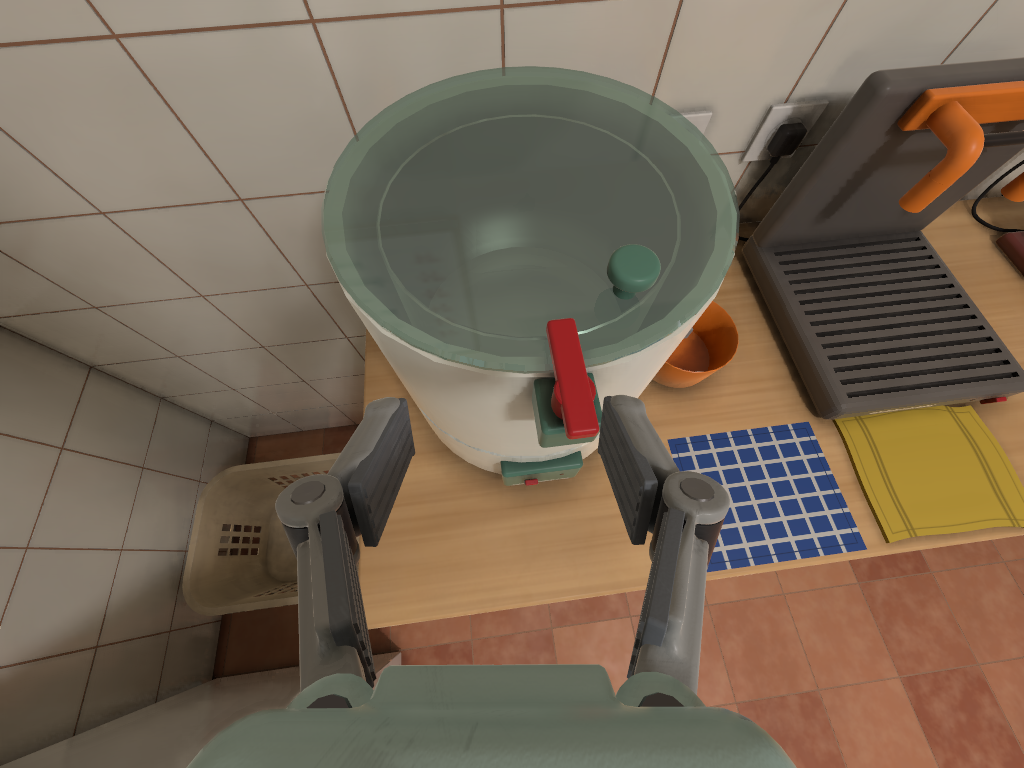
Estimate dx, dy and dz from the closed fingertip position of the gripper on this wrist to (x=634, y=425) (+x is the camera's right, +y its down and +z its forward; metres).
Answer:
(0.040, -0.007, -0.016)

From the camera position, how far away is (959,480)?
54.9 centimetres

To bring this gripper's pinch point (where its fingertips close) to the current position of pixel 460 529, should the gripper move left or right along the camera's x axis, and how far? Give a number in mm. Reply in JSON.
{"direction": "left", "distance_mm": 68}

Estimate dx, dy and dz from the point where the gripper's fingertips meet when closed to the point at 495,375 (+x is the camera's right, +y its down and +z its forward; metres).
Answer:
(-0.008, -0.025, 0.115)

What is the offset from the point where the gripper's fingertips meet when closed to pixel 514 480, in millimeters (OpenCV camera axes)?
(5, 102, 355)

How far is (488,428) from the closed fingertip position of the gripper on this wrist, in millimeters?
229

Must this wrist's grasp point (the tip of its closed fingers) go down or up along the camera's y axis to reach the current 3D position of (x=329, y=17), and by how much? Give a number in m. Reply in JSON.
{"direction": "up", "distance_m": 0.402}

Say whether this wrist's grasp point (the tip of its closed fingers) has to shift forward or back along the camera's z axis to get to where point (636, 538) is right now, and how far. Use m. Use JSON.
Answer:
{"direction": "back", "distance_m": 0.026}

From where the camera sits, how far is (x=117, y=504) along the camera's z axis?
3.101ft

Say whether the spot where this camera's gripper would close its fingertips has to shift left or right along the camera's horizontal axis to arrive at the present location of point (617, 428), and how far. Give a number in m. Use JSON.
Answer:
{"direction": "right", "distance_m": 0.035}

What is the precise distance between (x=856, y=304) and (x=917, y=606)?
126.1 centimetres

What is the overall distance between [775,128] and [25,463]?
4.830 ft

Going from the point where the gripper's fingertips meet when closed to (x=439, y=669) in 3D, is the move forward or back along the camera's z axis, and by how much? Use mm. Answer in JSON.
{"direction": "back", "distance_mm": 81}

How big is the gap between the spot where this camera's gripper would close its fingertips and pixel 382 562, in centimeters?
47.1

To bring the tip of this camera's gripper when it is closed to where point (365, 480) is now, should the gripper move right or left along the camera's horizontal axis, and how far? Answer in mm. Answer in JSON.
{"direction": "left", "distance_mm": 36}

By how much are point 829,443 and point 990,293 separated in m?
0.46

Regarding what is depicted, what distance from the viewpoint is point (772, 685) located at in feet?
3.76

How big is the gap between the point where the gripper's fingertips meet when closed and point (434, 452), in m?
0.46

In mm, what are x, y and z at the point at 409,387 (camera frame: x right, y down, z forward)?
(-102, 3, 387)

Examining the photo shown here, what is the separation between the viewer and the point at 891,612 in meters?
1.22
